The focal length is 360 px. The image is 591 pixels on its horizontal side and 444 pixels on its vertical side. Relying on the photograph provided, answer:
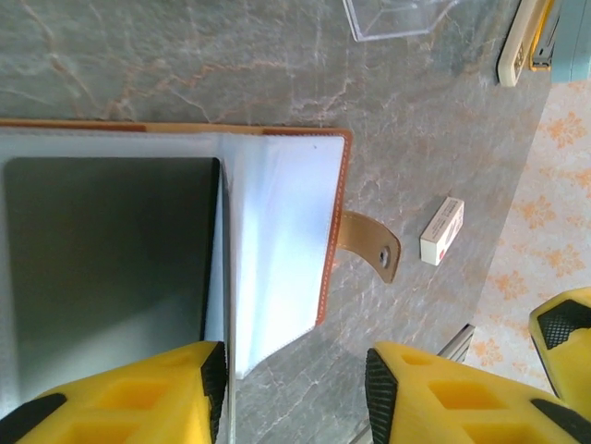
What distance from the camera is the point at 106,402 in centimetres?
6.5

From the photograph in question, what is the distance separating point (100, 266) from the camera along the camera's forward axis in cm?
10.3

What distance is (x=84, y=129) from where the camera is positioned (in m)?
0.089

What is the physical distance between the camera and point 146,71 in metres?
0.097

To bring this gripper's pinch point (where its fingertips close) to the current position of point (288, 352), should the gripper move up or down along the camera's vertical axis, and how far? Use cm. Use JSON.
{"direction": "down", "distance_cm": 3.6}

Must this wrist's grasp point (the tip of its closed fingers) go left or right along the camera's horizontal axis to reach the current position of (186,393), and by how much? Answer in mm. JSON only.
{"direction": "left", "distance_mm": 20}

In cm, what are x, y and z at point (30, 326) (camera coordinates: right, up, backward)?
(-6.8, -2.7, -9.4)

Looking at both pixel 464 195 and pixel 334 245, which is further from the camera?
pixel 464 195

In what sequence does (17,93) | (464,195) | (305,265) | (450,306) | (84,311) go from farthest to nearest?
(450,306) > (464,195) > (305,265) > (84,311) > (17,93)

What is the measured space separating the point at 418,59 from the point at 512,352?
648 millimetres

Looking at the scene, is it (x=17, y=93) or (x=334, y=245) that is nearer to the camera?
(x=17, y=93)

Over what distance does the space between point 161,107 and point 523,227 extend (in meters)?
0.690

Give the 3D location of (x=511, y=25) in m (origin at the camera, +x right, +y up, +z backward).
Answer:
(0.194, 0.174, -0.318)

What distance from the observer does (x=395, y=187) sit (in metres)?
0.237

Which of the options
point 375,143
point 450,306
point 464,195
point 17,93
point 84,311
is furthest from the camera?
point 450,306

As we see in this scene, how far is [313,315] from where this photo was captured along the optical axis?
0.622ft

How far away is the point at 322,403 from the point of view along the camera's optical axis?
0.254m

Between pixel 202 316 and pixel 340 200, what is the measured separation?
0.277 feet

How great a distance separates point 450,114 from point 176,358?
266 millimetres

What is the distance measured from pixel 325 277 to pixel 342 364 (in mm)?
104

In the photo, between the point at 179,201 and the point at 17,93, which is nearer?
the point at 17,93

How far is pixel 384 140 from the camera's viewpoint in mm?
207

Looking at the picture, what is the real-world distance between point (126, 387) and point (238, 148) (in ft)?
0.251

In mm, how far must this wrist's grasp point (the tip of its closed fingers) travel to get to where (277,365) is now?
108

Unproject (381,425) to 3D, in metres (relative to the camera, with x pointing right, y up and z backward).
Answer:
(0.021, -0.046, -0.082)

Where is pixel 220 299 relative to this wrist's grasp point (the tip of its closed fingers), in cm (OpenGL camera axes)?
(-2.9, 0.5, -4.8)

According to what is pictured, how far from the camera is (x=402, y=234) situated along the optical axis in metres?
0.270
